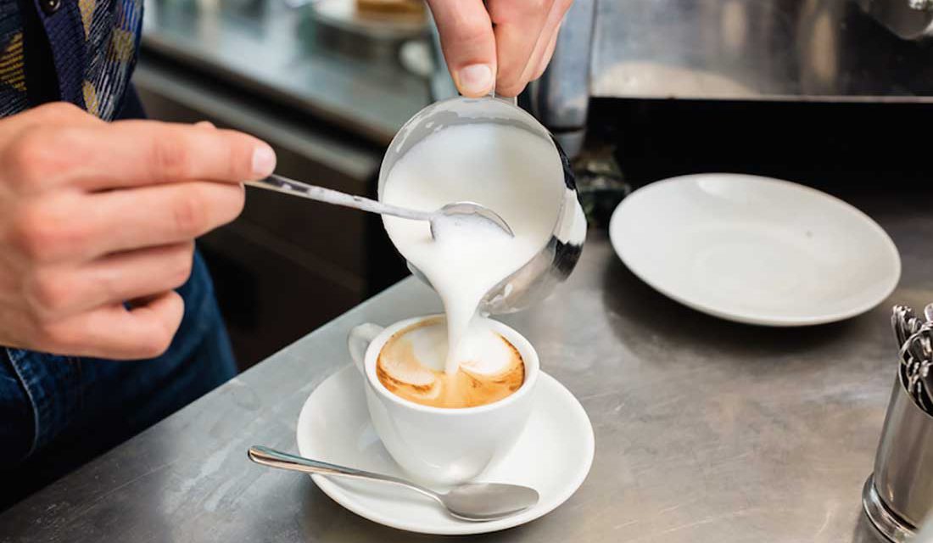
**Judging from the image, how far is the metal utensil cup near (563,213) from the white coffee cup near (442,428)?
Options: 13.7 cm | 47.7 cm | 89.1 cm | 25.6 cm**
13.7 cm

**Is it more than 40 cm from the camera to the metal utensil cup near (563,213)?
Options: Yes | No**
Yes

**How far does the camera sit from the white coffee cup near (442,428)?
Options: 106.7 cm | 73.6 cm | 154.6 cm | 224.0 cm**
73.6 cm

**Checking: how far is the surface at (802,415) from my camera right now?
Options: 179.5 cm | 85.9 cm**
85.9 cm

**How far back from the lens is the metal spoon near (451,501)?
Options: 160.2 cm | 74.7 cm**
74.7 cm

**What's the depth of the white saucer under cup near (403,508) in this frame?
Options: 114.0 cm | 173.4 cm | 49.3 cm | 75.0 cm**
75.0 cm

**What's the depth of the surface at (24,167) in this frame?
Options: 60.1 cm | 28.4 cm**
60.1 cm

